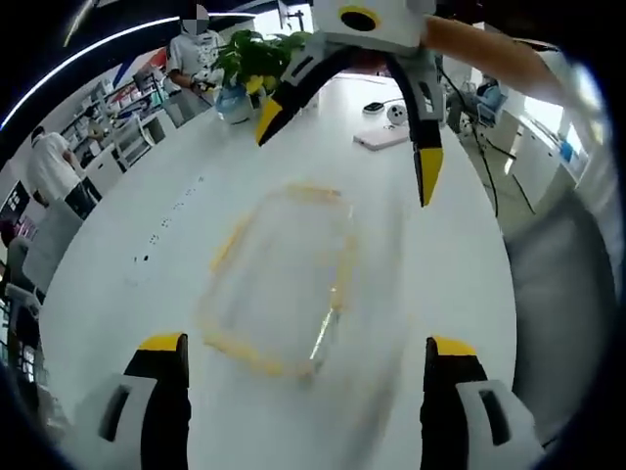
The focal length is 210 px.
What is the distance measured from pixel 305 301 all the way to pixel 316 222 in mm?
114

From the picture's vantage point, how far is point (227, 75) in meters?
0.428

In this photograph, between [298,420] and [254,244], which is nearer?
[298,420]

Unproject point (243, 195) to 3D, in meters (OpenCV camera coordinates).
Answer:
(-0.115, -0.081, 0.341)

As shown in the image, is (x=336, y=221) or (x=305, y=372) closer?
(x=305, y=372)

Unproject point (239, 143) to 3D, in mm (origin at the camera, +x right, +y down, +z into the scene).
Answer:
(-187, -264, 486)

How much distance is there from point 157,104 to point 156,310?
4084 mm

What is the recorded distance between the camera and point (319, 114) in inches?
22.43

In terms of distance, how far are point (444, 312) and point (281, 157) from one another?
1.316 feet

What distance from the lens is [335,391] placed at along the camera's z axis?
15.8cm

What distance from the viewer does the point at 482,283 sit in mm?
201

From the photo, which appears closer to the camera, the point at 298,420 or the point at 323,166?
the point at 298,420

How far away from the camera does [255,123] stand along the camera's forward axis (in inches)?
22.62

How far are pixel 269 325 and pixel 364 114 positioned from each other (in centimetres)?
64.5

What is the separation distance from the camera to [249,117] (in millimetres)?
613

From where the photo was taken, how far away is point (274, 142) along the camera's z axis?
45.9 cm

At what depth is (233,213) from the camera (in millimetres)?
314
